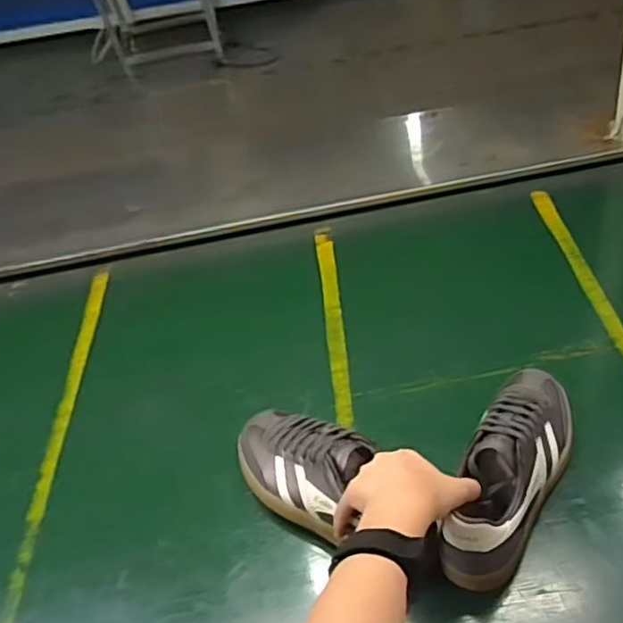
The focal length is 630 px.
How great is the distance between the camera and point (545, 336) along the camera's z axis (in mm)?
766

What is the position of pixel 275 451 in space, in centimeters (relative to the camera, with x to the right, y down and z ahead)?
(-3.5, 14.3, 64.7)

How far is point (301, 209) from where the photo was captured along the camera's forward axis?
108.6cm

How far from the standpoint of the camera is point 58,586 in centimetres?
65.0

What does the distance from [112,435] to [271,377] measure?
200mm

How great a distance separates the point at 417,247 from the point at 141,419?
45.3 centimetres

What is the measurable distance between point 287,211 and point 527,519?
686mm

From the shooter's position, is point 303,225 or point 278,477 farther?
point 303,225

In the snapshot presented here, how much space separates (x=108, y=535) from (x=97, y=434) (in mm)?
156

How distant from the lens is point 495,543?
496mm

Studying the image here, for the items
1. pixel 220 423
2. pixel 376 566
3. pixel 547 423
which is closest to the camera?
pixel 376 566

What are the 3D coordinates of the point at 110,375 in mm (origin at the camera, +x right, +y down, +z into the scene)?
(-256, 91, 895)

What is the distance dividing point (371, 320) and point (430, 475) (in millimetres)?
375

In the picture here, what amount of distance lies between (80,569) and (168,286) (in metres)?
0.458

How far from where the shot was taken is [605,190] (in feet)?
3.852

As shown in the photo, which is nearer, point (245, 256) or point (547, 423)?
point (547, 423)

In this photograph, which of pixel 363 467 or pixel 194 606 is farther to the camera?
pixel 194 606

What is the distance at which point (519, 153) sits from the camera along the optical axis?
3.342 feet

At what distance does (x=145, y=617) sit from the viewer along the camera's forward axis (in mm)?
605

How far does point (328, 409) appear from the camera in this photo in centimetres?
75.2

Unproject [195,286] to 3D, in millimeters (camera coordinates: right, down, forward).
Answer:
(-161, -28, 1000)

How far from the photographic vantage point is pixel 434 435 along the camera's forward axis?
2.215ft

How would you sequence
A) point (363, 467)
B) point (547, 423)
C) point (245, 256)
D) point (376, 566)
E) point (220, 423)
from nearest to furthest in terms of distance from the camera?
point (376, 566) < point (363, 467) < point (547, 423) < point (220, 423) < point (245, 256)
